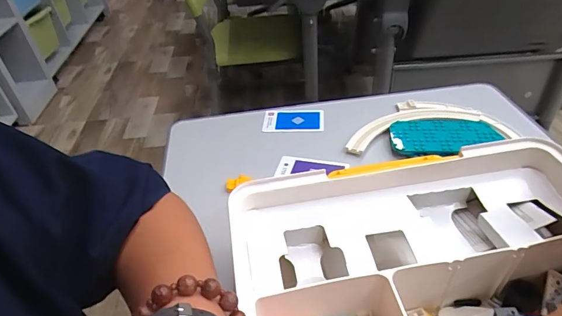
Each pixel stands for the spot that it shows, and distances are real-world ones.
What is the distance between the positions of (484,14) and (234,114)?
88.2cm

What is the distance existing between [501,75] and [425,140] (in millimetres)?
950

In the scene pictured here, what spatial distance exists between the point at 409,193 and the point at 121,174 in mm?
240

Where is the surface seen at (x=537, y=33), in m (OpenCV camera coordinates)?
(0.774, -0.374, 1.148)

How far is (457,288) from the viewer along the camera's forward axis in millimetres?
283

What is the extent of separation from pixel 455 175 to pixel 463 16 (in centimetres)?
87.9

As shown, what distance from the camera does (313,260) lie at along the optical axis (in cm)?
32.3

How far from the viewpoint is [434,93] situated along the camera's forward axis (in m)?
0.611

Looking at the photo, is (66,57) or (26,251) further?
(66,57)

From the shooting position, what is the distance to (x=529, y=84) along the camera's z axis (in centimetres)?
125.5

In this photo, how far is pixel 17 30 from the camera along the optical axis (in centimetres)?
188.0

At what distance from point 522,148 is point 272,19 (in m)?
1.467

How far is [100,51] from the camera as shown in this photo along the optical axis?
2.267m

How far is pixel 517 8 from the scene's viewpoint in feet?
3.570

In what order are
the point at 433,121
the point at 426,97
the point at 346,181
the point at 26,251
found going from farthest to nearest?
the point at 426,97 > the point at 433,121 > the point at 346,181 > the point at 26,251

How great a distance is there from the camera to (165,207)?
303 millimetres

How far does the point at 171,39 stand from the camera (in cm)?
250.4

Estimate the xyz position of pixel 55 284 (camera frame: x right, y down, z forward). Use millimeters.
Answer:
(-137, 78, 238)

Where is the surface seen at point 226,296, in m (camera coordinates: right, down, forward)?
(-0.029, 0.074, 0.204)

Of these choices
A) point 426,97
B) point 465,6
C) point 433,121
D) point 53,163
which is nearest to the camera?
point 53,163

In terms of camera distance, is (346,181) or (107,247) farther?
(346,181)

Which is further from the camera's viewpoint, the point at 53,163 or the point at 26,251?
the point at 53,163

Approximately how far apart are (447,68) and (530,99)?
13.62 inches
